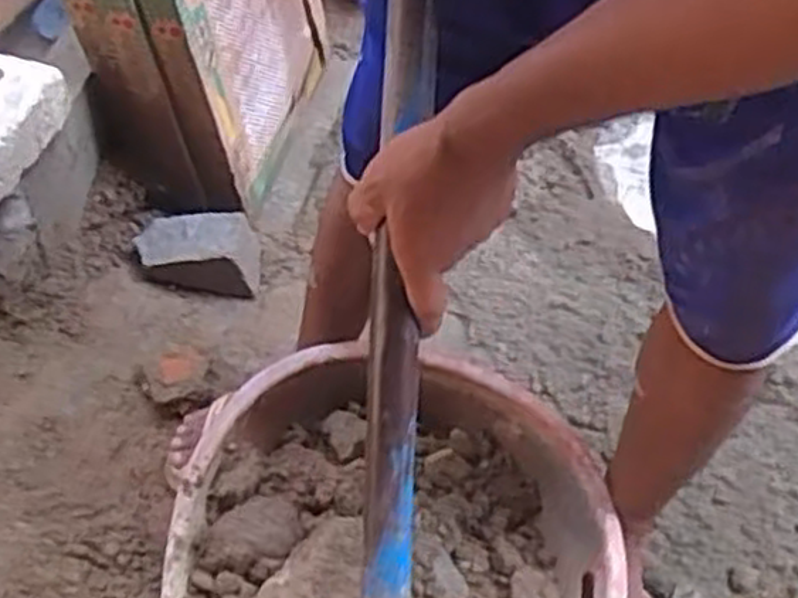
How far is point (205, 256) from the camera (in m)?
1.282
